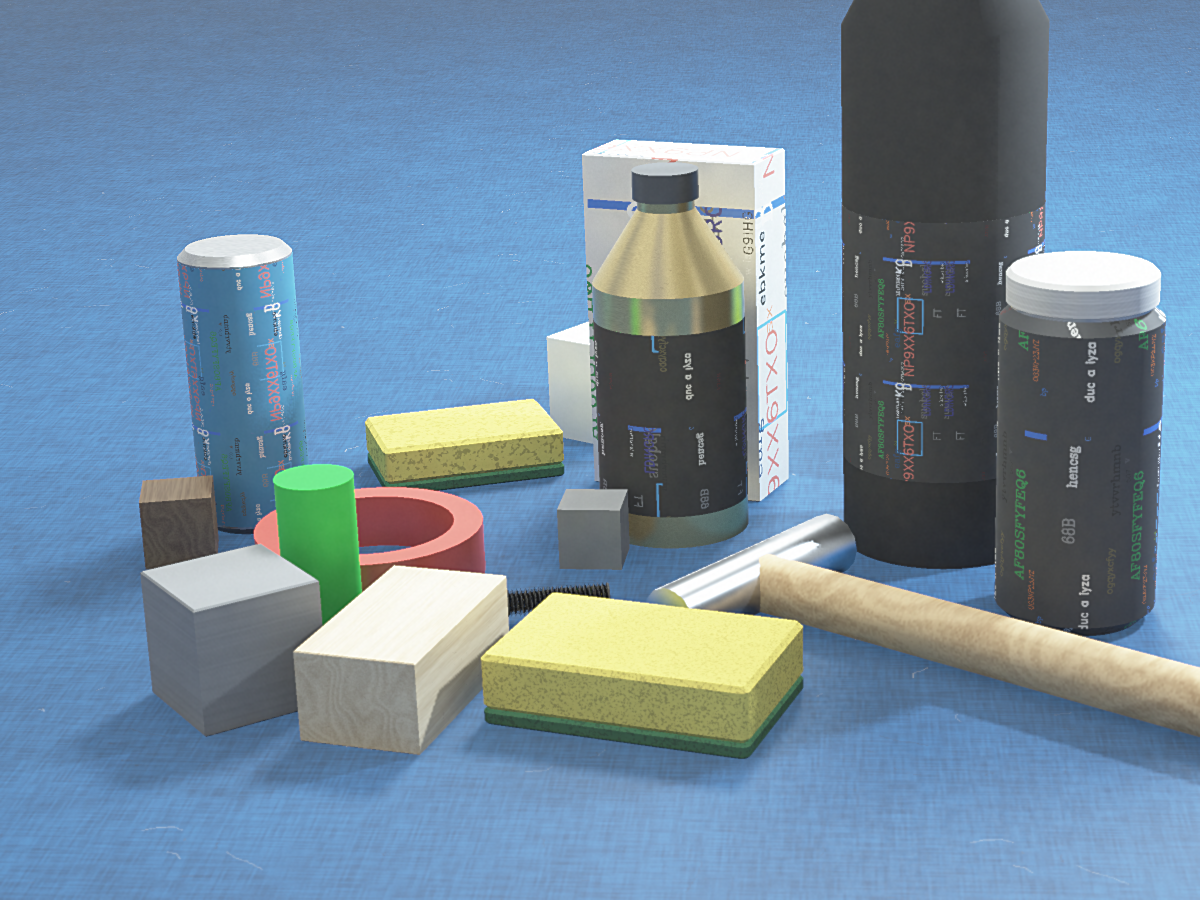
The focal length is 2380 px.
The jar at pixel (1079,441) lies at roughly 93.6 centimeters from the camera.
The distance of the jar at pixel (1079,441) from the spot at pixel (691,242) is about 21.0 centimeters.
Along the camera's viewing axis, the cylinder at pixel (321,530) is 95.8 centimeters out.
